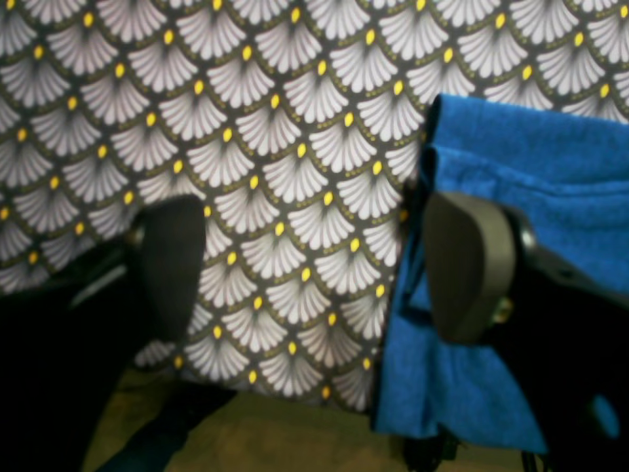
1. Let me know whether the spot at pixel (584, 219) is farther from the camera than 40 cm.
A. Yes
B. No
B
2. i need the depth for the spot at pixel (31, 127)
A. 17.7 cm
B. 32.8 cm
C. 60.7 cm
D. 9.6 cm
A
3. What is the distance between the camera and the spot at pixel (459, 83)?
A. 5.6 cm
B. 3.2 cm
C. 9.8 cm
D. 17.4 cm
D
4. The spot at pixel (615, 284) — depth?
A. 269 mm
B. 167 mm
B
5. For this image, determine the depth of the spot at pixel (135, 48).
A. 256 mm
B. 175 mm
B
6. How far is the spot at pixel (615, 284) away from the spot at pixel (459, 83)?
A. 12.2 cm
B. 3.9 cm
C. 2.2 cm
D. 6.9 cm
A
